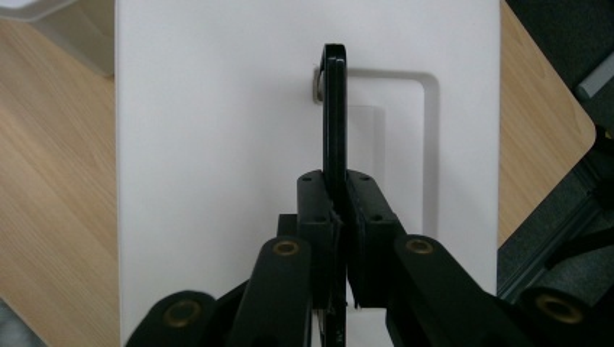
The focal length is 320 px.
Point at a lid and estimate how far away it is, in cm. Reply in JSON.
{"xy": [217, 145], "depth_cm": 11.9}
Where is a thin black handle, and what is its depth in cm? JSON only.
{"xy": [333, 114], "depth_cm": 9.0}
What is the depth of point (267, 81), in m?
0.121
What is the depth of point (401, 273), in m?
0.065
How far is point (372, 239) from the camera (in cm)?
7.3
